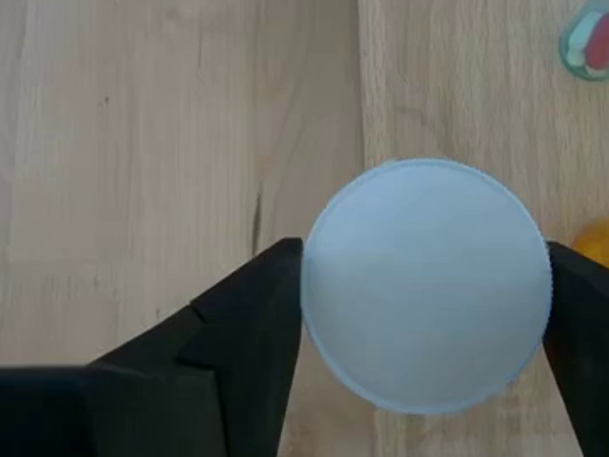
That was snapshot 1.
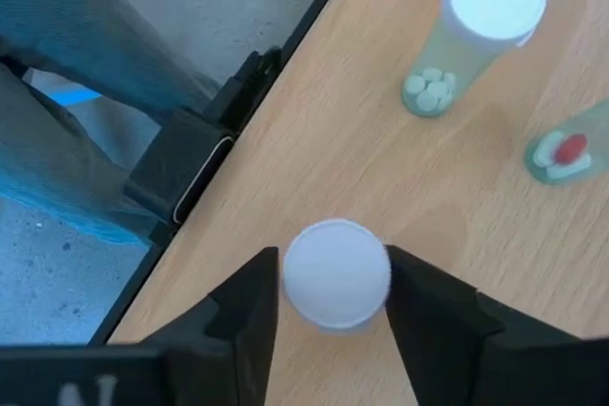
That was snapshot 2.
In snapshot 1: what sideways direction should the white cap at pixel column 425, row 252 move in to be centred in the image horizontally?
left
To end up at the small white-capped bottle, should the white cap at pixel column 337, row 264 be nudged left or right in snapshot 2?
right
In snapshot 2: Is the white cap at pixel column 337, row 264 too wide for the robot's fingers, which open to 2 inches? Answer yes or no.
no
